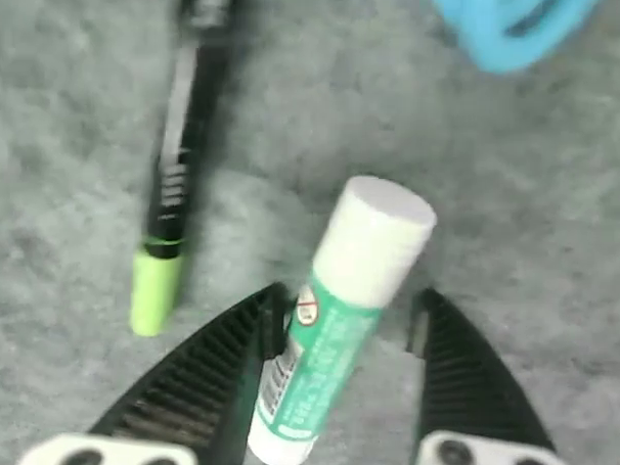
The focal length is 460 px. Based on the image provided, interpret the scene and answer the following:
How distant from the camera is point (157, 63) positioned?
0.09 m

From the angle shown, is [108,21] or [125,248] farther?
[125,248]

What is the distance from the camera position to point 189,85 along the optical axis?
3.64 inches

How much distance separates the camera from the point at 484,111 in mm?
92

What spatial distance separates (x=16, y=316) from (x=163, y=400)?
6.4 cm

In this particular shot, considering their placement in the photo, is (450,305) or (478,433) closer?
(478,433)

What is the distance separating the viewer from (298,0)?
8.4 cm

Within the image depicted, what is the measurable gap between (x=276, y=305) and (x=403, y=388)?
1.84 inches

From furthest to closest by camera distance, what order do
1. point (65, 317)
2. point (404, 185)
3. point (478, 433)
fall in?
point (65, 317) > point (404, 185) > point (478, 433)

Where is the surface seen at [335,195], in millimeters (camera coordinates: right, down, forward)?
(6, -8, 104)

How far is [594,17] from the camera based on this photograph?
0.271 feet

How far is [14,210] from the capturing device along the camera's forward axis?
0.363ft

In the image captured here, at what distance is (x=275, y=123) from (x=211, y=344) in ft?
0.17

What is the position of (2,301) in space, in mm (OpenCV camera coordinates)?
(-82, 19, 126)

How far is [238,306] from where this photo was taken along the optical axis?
11.7 cm

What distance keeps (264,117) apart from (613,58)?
68mm

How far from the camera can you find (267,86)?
0.09m

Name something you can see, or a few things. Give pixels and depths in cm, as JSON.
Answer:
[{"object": "glue stick", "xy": [344, 310], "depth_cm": 10.9}]
